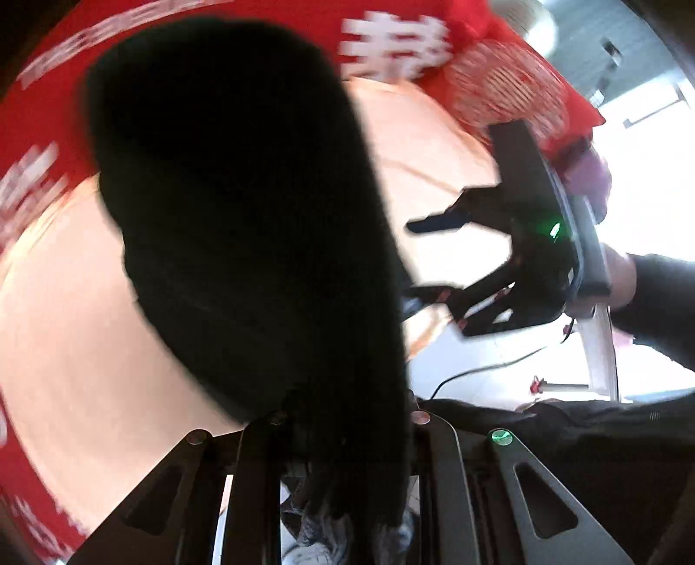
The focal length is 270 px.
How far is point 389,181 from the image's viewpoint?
422 mm

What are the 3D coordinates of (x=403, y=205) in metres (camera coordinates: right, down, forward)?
(0.091, -0.146, 0.421)

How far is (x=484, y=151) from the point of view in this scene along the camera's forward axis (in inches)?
22.44

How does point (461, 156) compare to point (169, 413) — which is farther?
point (461, 156)

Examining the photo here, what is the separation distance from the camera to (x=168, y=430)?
240 mm

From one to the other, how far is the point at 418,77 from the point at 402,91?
97 millimetres

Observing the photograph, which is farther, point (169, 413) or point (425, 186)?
point (425, 186)

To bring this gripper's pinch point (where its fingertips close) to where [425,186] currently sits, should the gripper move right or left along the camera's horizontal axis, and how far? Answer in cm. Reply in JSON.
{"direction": "right", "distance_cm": 14.5}

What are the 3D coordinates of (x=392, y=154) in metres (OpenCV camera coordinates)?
(0.081, -0.255, 0.441)

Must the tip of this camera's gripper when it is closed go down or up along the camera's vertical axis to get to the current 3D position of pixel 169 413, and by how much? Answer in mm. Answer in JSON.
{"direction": "down", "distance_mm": 110}

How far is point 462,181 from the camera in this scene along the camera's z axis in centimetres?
51.0

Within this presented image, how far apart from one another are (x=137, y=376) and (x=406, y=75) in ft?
2.667

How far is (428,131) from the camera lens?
1.663 feet

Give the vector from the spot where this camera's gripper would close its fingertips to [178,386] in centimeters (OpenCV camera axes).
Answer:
(-20.2, 7.6, 12.9)

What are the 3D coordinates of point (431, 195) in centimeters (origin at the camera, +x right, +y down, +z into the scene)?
(15.4, -18.2, 45.7)

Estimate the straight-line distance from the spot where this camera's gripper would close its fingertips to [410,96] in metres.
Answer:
0.670

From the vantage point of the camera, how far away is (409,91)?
0.526 m

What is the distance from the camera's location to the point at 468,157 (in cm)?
54.5

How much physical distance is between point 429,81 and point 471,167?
27.4 cm

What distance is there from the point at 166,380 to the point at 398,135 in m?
0.566

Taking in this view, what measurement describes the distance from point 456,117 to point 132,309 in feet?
2.662

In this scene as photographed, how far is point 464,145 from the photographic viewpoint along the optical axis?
554 millimetres

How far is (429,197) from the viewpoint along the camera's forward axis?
454 mm

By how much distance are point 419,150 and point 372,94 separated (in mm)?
170
